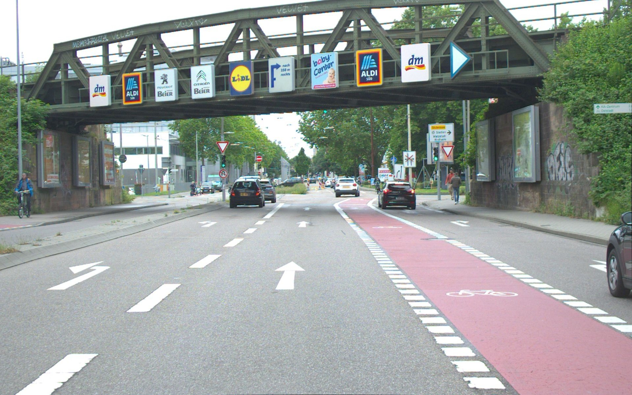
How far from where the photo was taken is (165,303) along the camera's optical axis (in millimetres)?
13325

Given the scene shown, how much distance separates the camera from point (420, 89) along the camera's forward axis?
1968 inches

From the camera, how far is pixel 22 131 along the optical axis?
176ft

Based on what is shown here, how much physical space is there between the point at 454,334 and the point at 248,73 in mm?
39638

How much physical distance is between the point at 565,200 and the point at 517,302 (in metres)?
26.1

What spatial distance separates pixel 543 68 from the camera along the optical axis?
137 ft

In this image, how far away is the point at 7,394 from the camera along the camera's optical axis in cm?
781

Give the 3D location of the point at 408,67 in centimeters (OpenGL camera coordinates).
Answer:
(389, 513, -4631)

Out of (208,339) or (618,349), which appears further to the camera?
(208,339)

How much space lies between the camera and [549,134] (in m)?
41.2

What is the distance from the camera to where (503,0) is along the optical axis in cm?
4275

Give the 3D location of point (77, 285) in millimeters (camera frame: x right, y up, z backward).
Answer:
(-3251, -1254, -15522)

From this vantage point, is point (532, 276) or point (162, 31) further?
point (162, 31)

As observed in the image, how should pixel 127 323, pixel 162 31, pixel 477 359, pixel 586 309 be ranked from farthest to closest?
pixel 162 31, pixel 586 309, pixel 127 323, pixel 477 359

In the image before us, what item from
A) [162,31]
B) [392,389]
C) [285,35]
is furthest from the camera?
[162,31]

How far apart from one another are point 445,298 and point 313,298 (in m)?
1.63

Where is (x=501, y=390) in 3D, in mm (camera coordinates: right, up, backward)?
(1331, -1389, -7999)

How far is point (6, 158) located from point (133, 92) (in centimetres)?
662

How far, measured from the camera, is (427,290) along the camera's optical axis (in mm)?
14811

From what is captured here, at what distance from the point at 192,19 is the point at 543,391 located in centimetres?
4528

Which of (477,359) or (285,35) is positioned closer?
(477,359)

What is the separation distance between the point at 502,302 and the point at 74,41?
150 ft

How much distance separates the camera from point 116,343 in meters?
10.2
